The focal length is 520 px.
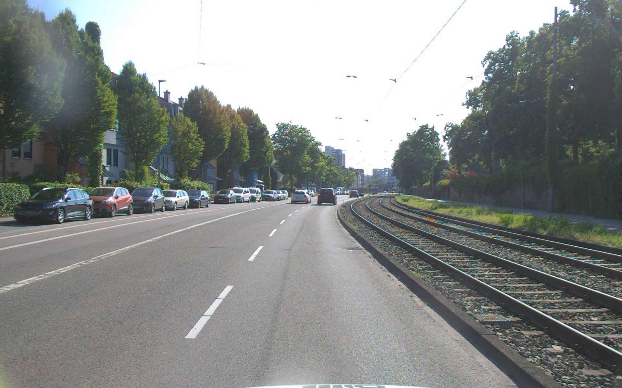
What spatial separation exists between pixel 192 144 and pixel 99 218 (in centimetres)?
3454

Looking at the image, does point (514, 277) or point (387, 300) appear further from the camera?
point (514, 277)

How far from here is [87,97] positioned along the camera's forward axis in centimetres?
3096

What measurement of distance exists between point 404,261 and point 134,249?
6.47 meters

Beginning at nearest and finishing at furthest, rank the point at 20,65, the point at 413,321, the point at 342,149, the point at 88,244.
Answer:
the point at 413,321 < the point at 88,244 < the point at 20,65 < the point at 342,149

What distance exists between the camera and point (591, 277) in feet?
31.3

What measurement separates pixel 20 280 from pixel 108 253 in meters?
3.54

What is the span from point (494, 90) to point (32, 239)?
174 ft

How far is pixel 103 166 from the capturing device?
1574 inches

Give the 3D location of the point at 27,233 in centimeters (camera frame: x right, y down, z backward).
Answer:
(-976, 139, -1766)

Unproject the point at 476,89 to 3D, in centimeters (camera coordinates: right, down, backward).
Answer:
(1880, -1140, -6145)

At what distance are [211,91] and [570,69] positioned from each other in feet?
133

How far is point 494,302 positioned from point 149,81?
41.6 m

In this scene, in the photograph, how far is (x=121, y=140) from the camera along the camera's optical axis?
4245 cm

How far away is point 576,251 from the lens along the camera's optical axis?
1388 centimetres

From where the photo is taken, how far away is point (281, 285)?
326 inches

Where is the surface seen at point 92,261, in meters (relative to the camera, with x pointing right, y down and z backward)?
(-4.51, 1.36, -10.55)

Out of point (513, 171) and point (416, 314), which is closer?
point (416, 314)

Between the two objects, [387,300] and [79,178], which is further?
[79,178]

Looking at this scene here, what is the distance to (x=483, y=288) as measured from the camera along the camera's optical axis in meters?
8.29

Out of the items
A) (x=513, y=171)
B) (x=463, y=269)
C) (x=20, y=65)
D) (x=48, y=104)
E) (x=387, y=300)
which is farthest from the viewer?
(x=513, y=171)

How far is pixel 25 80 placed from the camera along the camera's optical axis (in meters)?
24.1

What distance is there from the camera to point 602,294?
7.76m
